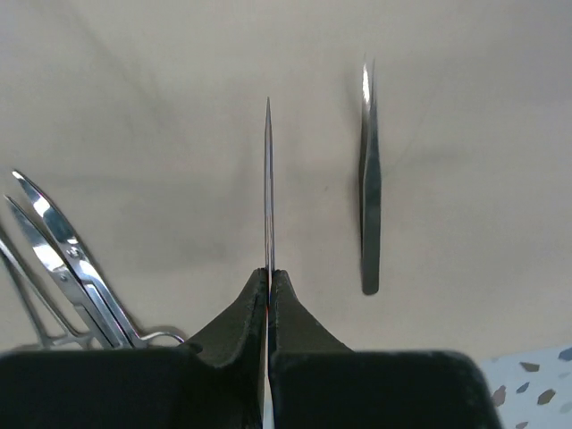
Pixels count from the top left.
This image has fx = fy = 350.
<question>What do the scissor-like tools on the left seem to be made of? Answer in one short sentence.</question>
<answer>They seem to be made of shiny metal.</answer>
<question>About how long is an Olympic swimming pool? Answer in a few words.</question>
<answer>50 metres long</answer>
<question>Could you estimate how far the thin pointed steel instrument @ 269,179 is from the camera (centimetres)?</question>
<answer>roughly 17.8 cm</answer>
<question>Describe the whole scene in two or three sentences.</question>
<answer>A dark gripper at the bottom holds a slim, pointed instrument over a plain beige surface. A pair of tweezers lies to the right, and scissor-like tools are grouped at the lower left. A pale area with scattered dark speckles shows in the lower right corner.</answer>
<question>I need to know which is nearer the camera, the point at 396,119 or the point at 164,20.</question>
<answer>the point at 164,20</answer>
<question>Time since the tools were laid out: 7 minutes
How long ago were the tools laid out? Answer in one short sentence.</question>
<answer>They were laid out 7 minutes ago.</answer>
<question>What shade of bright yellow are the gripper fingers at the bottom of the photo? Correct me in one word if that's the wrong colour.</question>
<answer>Black</answer>
